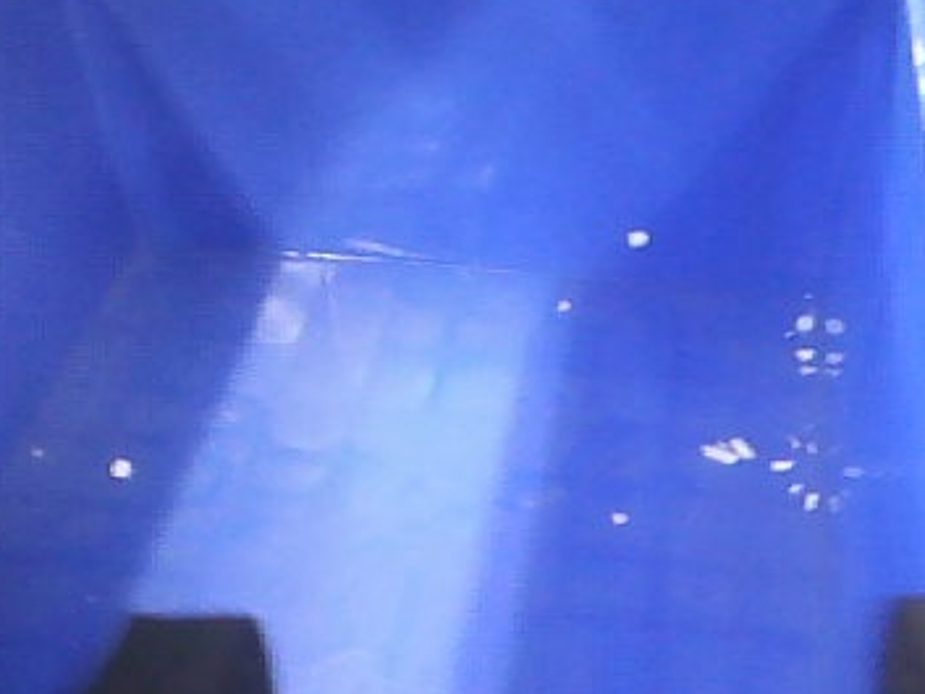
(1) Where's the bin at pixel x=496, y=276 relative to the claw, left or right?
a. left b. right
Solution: a
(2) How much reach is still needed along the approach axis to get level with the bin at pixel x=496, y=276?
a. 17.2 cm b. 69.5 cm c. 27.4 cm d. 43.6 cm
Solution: d
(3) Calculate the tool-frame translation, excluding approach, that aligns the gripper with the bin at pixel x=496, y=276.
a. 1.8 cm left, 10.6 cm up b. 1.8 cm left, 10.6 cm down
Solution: b
